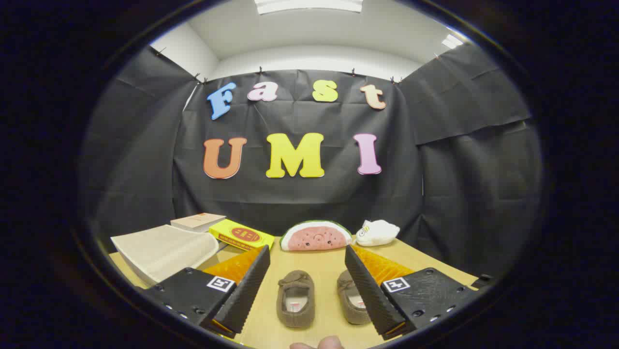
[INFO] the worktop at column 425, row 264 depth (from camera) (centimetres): 35
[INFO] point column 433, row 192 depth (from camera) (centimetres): 79
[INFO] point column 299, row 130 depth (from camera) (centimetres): 96
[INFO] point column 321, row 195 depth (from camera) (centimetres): 93
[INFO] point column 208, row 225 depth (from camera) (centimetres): 56
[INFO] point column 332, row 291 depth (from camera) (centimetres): 30
